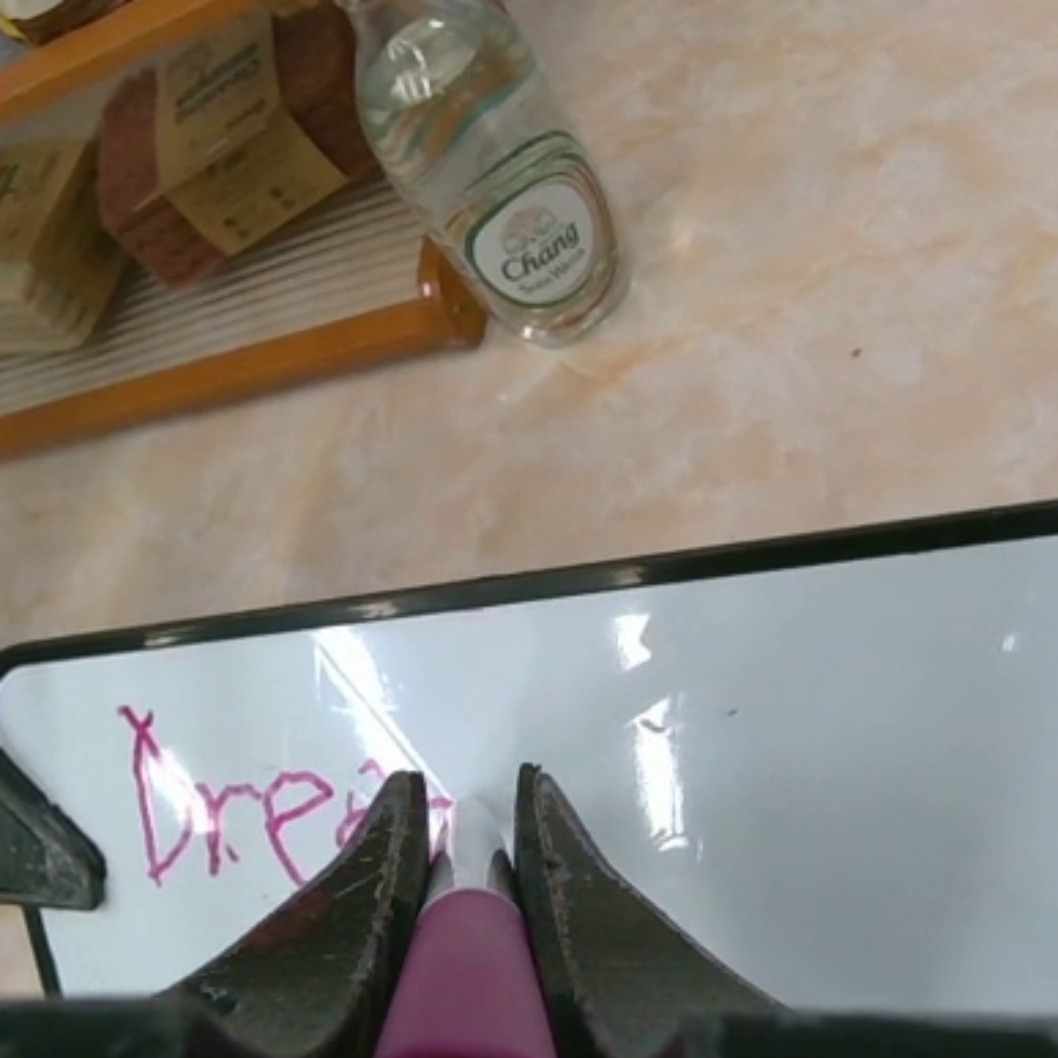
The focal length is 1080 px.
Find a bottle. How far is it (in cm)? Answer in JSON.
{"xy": [468, 132], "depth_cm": 35.8}
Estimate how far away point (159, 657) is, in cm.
24.9
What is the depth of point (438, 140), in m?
0.359
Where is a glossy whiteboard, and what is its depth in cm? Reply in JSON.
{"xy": [1051, 769], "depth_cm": 18.0}
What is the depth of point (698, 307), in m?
0.416
